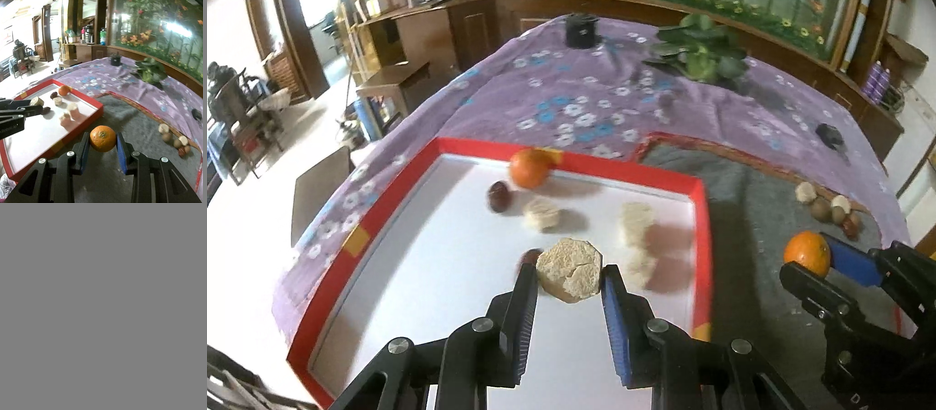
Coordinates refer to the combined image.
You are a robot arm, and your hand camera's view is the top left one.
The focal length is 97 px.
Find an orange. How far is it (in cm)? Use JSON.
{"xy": [103, 138], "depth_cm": 10.4}
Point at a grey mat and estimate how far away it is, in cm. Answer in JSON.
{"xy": [139, 124], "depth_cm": 22.4}
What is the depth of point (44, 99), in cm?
27.0
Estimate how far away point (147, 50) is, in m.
0.995
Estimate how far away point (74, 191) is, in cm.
11.7
